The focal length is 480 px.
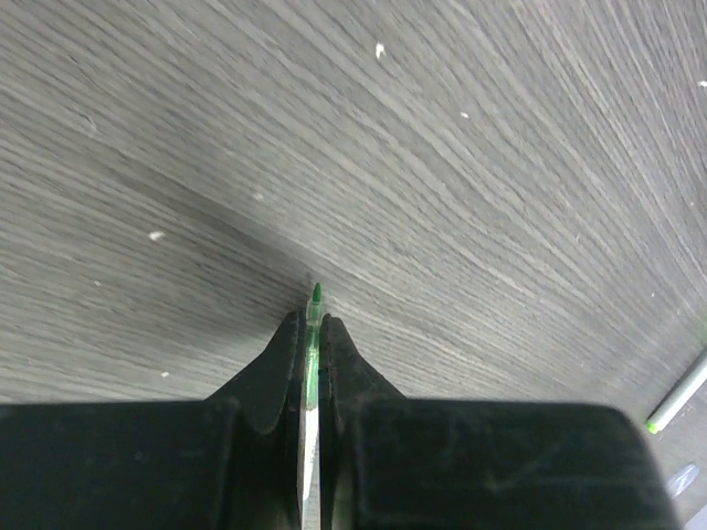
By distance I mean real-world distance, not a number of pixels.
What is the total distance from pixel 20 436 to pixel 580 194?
0.655 ft

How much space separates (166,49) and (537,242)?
0.497ft

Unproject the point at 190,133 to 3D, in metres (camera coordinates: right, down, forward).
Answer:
(-0.038, -0.030, 0.107)

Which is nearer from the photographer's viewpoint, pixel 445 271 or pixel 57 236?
pixel 57 236

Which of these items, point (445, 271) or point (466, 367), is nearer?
point (445, 271)

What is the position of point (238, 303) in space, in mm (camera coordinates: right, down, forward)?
(-34, 11, 136)

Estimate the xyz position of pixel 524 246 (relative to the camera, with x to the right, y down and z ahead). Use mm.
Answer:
(66, -7, 191)

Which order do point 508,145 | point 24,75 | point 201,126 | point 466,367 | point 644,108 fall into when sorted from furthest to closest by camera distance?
point 466,367, point 644,108, point 508,145, point 201,126, point 24,75

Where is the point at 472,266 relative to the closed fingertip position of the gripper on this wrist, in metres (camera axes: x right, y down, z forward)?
(0.057, -0.018, 0.032)

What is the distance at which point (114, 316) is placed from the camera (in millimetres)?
119

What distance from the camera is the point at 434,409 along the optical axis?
3.5cm

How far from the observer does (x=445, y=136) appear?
14.5 cm

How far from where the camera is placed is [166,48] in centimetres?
9.7

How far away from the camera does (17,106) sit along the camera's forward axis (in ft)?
0.289

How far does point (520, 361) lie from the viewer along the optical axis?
0.234 meters

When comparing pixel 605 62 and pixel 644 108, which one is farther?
pixel 644 108

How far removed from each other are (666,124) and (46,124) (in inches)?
8.47

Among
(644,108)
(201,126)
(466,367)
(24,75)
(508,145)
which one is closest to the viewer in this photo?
(24,75)

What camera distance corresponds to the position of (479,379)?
0.733 feet

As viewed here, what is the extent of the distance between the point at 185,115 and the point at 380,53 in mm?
52

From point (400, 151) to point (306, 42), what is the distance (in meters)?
0.042

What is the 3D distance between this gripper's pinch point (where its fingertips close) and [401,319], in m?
0.041

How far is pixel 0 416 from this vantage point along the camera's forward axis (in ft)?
0.105

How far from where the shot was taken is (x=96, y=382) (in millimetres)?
126

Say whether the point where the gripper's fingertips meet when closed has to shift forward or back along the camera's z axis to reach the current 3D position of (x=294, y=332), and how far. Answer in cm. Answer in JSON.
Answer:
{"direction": "back", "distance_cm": 2.8}

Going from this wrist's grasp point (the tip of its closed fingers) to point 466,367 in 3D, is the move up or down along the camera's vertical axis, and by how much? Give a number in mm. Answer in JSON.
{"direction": "down", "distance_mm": 26}

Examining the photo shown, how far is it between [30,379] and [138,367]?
0.027 m
